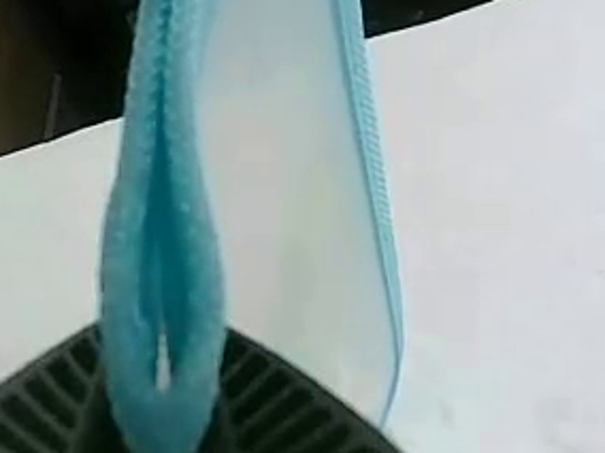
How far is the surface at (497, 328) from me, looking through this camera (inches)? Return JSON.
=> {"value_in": 13.6}
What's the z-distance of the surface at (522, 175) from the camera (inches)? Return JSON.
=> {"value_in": 15.9}
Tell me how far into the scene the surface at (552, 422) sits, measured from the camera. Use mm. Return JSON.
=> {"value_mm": 312}
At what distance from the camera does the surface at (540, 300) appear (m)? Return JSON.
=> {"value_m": 0.351}
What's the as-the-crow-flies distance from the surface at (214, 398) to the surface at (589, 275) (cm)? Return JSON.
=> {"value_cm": 26.4}
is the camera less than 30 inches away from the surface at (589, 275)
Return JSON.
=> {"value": true}
